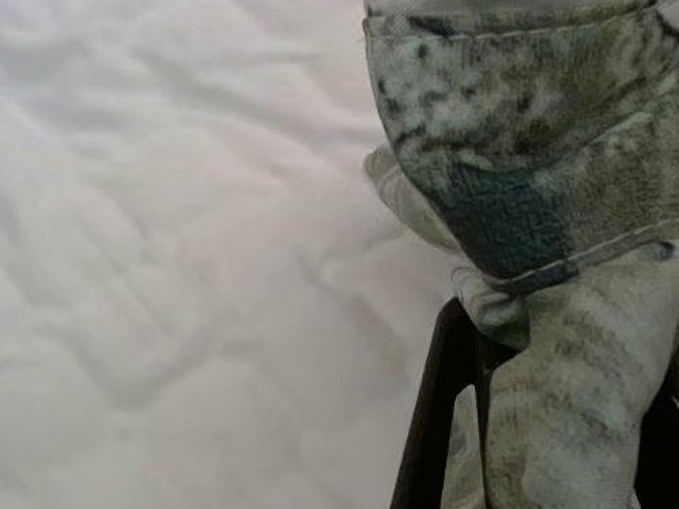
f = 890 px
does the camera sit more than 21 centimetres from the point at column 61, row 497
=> yes
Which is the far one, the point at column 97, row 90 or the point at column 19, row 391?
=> the point at column 97, row 90
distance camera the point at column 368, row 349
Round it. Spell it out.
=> forty-two centimetres
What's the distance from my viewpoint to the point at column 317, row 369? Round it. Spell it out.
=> forty-two centimetres
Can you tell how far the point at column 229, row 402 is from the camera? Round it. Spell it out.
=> forty-two centimetres
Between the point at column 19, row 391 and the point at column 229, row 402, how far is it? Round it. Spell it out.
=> ten centimetres
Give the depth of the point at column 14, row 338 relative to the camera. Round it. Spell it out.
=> forty-four centimetres
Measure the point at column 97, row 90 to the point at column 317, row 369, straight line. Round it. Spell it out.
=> twenty-one centimetres
